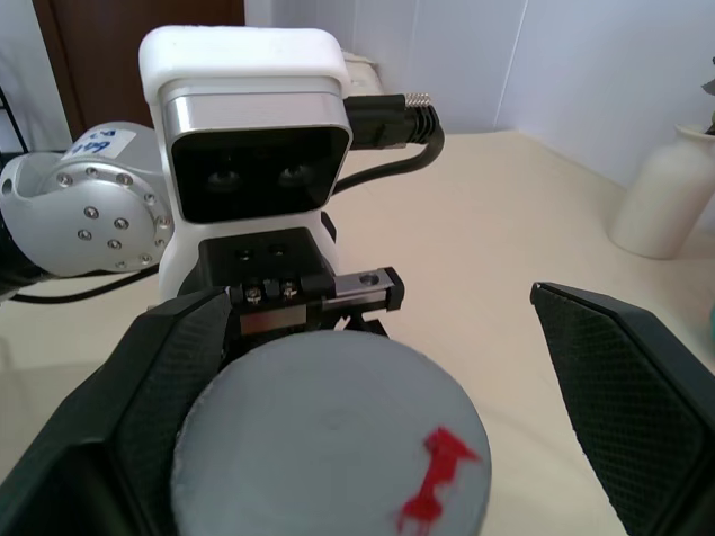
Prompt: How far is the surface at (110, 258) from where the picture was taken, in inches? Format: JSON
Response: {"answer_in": 8.2}

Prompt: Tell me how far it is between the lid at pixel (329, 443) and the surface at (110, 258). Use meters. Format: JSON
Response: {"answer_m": 0.182}

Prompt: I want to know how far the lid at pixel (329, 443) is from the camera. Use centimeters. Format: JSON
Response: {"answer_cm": 7.0}

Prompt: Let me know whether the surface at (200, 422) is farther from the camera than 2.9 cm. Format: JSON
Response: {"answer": true}

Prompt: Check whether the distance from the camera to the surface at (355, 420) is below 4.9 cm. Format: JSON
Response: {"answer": false}

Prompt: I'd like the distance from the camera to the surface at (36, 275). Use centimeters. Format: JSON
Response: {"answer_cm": 21.4}

